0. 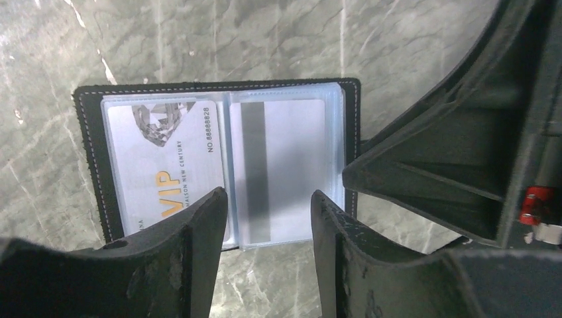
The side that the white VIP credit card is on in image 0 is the left.
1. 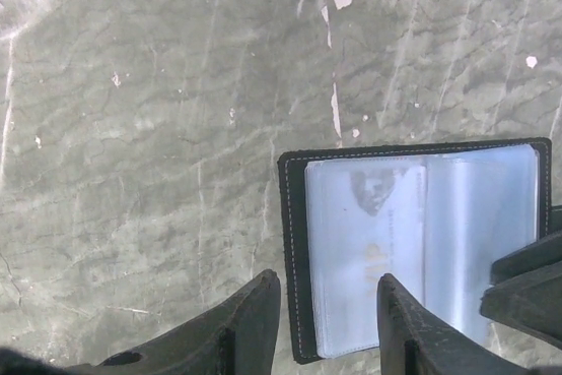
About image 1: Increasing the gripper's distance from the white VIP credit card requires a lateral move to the left.
